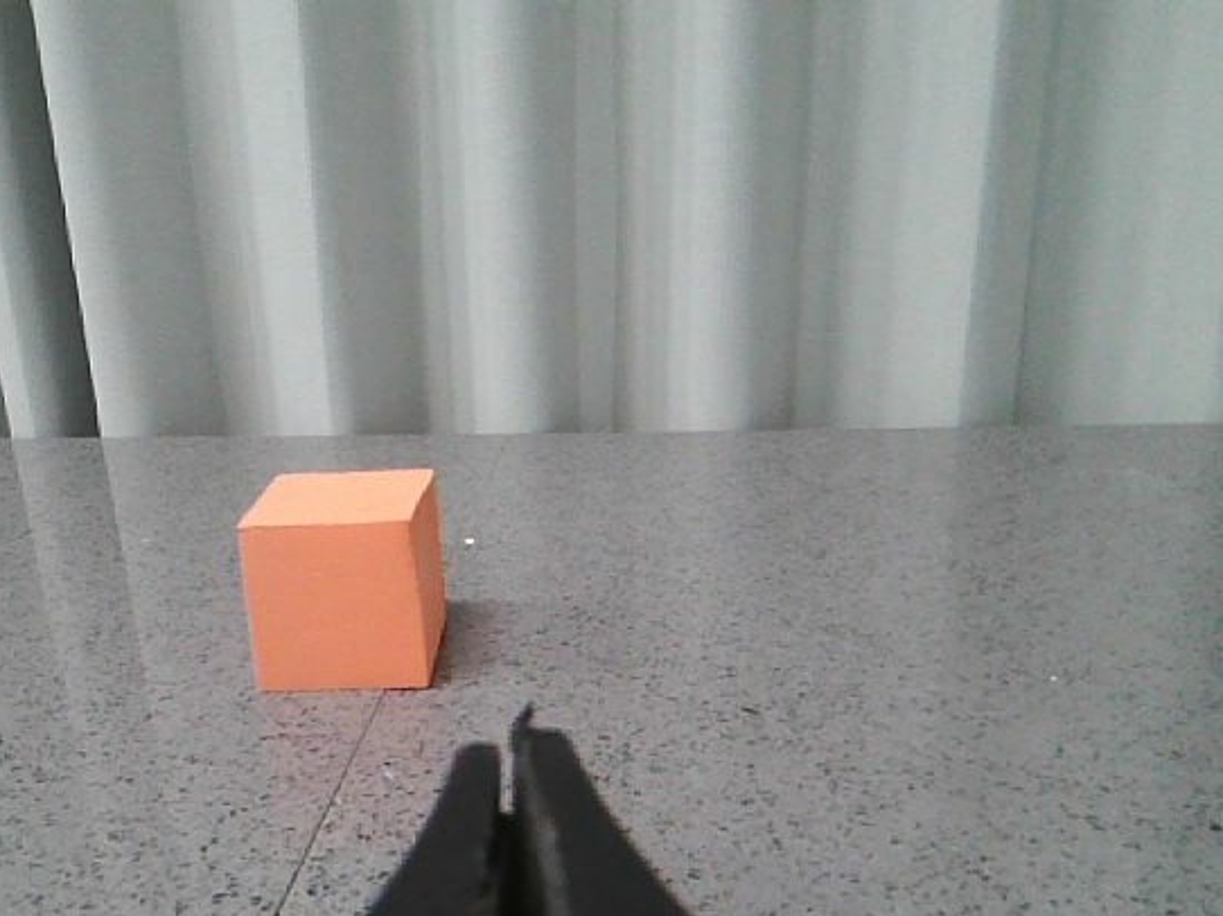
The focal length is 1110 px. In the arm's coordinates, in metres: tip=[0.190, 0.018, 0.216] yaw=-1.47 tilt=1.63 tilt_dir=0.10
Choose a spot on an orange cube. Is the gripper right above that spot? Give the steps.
Orange cube: pixel (346, 580)
Where the gripper would land: below the picture
Gap right in the picture ~ -0.058 m
Gap up in the picture ~ 0.248 m
Picture right, in the arm's axes = (cos(yaw), sin(yaw)) = (cos(-1.47), sin(-1.47)) = (0.101, -0.995)
Picture up, in the arm's axes = (-sin(yaw), cos(yaw)) = (0.995, 0.101)
Move = gap right * picture right + gap up * picture up = -0.058 * (0.101, -0.995) + 0.248 * (0.995, 0.101) = (0.241, 0.083) m
New position = tip + move = (0.190, 0.018) + (0.241, 0.083) = (0.431, 0.101) m
Length of the move = sqrt(0.241**2 + 0.083**2) = 0.255 m
Lined up (within 0.02 m)? 0.255 >= 0.02, so no
